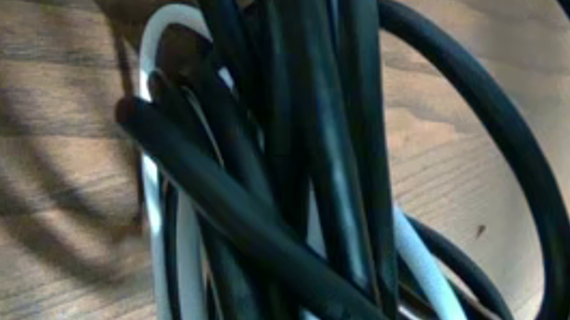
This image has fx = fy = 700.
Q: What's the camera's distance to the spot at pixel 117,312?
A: Around 15.8 cm
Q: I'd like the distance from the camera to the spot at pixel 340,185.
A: Around 7.9 cm
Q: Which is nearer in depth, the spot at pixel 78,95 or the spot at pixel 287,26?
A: The spot at pixel 287,26
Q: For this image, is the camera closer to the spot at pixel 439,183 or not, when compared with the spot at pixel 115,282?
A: Nope
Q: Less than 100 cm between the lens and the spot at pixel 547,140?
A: Yep
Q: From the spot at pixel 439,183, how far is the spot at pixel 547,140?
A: Around 18.1 cm
